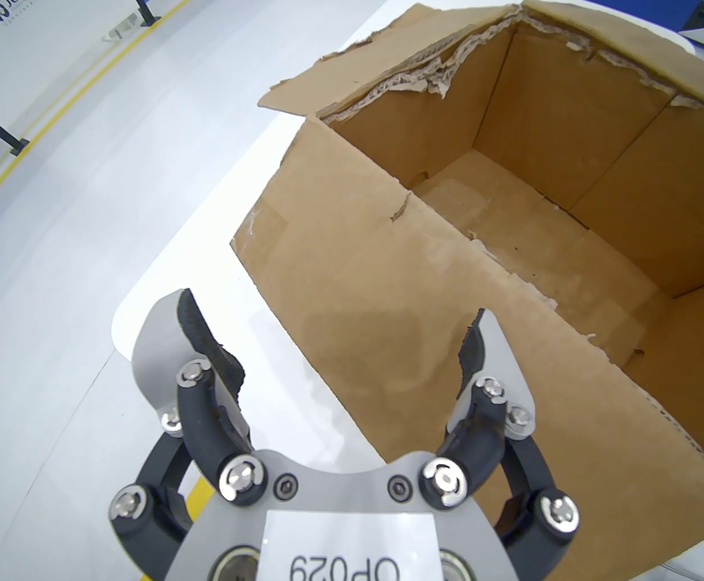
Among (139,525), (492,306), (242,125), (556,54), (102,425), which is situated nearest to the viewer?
(139,525)

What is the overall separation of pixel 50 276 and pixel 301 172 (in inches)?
66.94

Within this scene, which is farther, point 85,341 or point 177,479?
point 85,341

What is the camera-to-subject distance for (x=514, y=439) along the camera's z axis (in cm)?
7.2

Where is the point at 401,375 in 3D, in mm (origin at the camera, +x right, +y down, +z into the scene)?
(24, 41, 132)

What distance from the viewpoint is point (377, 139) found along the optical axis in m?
0.25

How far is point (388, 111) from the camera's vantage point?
0.774ft

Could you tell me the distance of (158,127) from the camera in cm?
146.8

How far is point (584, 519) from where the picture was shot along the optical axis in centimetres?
10.7

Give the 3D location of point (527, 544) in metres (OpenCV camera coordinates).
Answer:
(0.043, 0.062, 0.060)

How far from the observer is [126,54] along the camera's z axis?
188.8 centimetres

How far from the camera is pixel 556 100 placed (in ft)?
0.88

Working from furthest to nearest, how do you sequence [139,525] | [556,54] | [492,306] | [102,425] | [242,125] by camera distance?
[242,125]
[102,425]
[556,54]
[492,306]
[139,525]

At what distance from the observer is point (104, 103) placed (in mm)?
1659

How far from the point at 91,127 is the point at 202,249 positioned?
85.52 inches

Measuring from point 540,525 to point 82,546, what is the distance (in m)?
1.39

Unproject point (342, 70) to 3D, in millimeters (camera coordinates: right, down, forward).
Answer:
(-8, -195, 239)

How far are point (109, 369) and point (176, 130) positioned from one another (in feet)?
4.22

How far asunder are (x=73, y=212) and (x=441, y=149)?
6.105 ft

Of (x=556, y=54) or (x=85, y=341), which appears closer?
(x=556, y=54)

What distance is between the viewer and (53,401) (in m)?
0.91

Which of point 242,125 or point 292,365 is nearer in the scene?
point 292,365

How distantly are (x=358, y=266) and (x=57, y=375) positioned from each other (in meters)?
1.48
